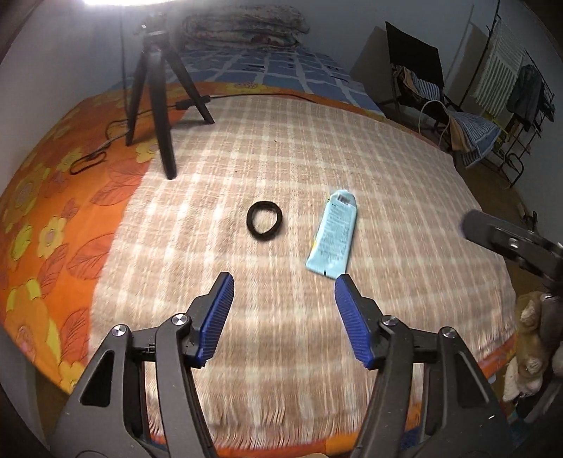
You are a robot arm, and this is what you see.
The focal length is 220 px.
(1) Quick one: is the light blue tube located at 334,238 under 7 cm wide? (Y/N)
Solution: Y
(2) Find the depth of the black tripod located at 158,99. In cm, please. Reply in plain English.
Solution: Along the camera's viewing axis, the black tripod located at 158,99 is 18.5 cm out.
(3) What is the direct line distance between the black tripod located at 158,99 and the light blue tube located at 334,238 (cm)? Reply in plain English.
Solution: The direct distance between the black tripod located at 158,99 and the light blue tube located at 334,238 works out to 24.4 cm.
